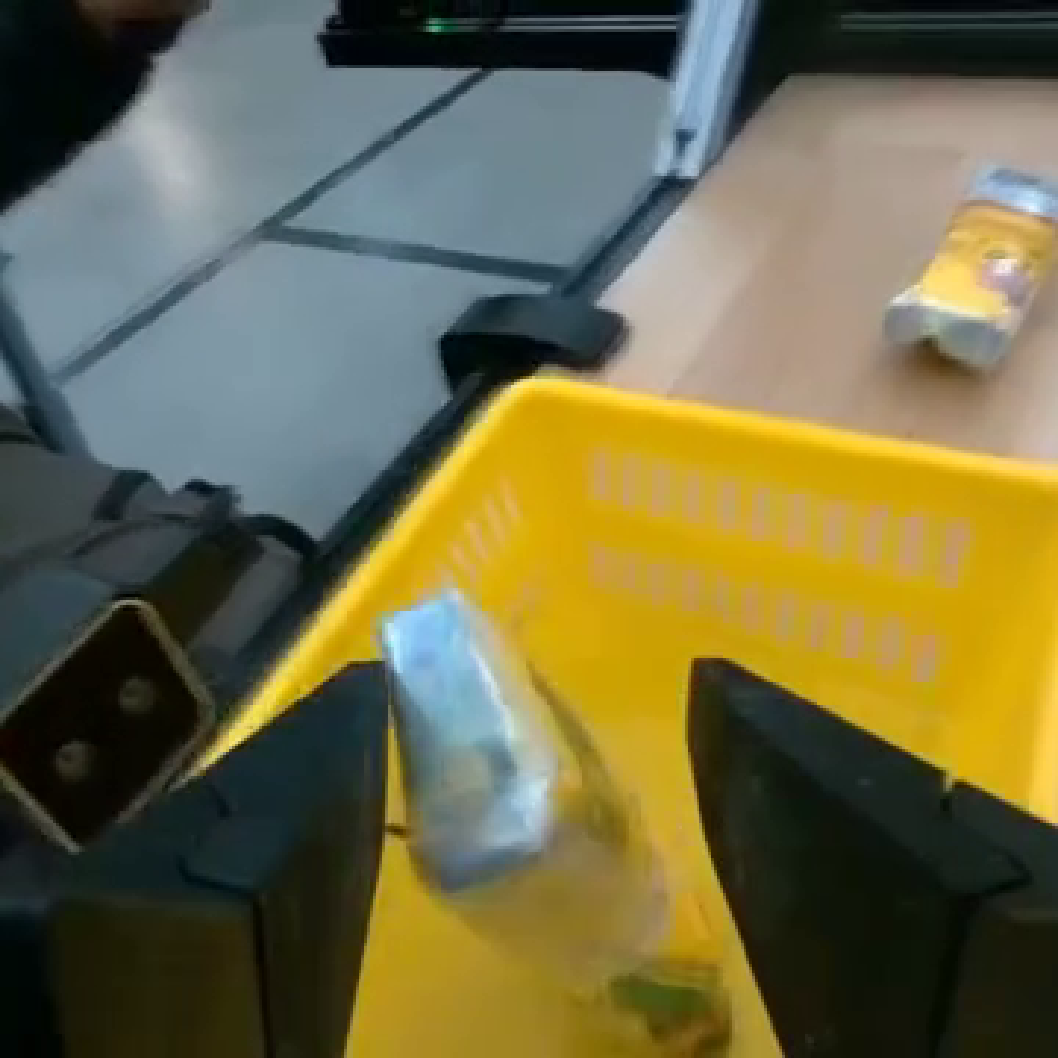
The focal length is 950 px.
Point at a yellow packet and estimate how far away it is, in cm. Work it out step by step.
Position in the image: (959, 310)
Edges: (944, 243), (1034, 293)
Apparent size = √((1034 − 944)² + (293 − 243)²) = 103 px
Physical size ≈ 2.9 cm
Depth = focal length × physical size / apparent size = 950 × 2.9 / 103 = 26.7 cm
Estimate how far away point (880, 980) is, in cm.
6.8
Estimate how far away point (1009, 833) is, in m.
0.07
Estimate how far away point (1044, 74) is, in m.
0.39
